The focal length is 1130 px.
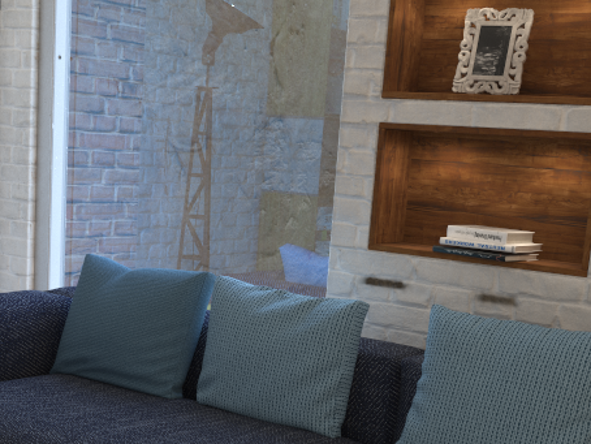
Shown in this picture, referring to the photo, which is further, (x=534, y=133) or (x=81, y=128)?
(x=81, y=128)

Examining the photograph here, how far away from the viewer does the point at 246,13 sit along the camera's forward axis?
405cm

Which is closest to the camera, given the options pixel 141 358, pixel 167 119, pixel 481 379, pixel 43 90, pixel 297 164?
pixel 481 379

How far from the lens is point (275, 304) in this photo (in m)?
3.25

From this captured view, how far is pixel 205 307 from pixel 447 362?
90 cm

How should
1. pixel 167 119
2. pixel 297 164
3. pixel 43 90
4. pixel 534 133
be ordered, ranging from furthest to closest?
pixel 43 90
pixel 167 119
pixel 297 164
pixel 534 133

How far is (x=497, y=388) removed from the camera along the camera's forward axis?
273 centimetres

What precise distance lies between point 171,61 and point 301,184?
73cm

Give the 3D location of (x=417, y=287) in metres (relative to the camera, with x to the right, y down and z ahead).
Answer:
(0.36, 0.19, 3.36)

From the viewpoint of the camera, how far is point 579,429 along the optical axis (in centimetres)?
263

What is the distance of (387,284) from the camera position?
3418 mm

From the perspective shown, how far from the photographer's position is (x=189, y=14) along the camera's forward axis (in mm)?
4202

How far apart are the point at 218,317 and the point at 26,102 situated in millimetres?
1694

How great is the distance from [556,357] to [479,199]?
839 mm

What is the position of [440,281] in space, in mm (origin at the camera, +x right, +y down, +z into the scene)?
(419, 176, 3315)

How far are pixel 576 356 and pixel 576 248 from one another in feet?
2.13

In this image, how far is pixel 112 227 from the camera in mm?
4451

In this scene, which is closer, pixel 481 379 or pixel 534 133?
pixel 481 379

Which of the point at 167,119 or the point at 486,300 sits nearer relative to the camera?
the point at 486,300

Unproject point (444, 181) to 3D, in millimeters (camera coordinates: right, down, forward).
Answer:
(446, -114, 3501)

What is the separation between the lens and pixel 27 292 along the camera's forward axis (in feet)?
12.3

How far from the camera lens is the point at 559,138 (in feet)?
10.6

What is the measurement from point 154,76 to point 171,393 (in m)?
1.42
